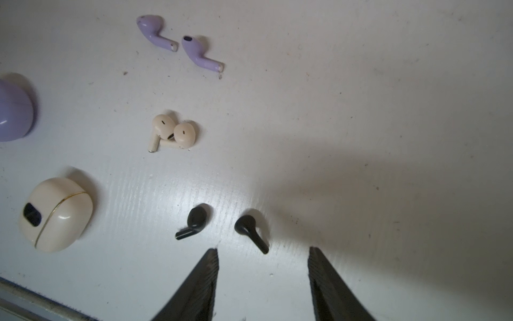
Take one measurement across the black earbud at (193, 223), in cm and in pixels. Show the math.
Real size ~ 2.7 cm
Edge pixels: (185, 237), (204, 208)
Apparent size = sqrt((204 - 185)**2 + (237 - 208)**2) = 35 px
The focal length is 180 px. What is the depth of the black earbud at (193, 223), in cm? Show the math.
Depth = focal length * real size / apparent size = 180 * 2.7 / 35 = 13.9 cm
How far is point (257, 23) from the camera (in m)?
0.136
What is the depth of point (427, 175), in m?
0.127
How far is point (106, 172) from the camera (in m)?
0.153
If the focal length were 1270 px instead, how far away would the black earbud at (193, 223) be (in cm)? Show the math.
Depth = focal length * real size / apparent size = 1270 * 2.7 / 35 = 98.0 cm
